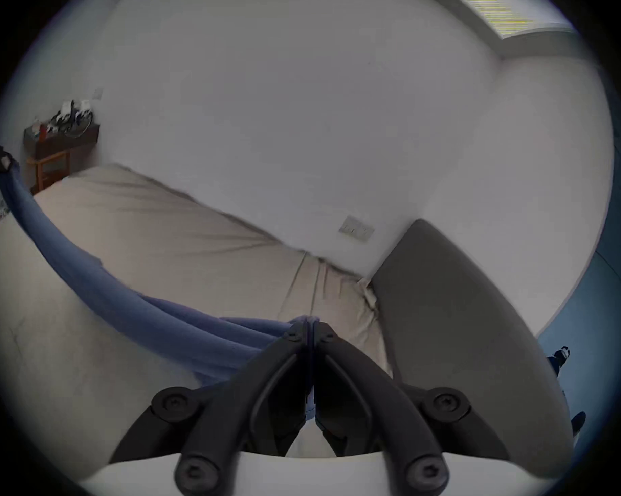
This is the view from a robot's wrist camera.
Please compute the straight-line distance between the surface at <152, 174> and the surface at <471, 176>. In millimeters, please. ~1880mm
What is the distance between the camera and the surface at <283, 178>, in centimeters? ~89.0cm
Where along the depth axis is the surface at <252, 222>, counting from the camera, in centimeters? ~101.1cm
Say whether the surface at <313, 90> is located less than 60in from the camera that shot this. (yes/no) Yes
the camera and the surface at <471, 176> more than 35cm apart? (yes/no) Yes
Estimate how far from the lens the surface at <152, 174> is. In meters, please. ~0.850m
